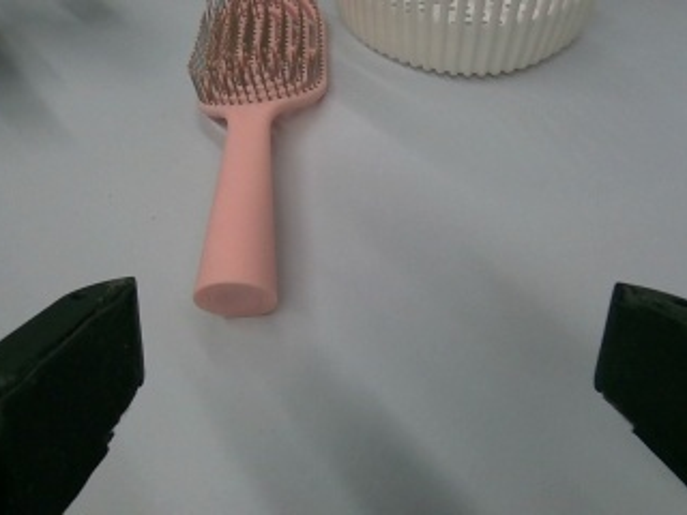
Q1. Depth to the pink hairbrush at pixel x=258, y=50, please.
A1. 25.7 centimetres

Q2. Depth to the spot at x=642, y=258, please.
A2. 18.6 centimetres

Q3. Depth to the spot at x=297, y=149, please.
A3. 23.4 centimetres

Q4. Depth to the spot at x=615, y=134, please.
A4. 22.3 centimetres

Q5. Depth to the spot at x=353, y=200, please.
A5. 21.3 centimetres

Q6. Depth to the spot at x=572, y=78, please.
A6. 24.7 centimetres

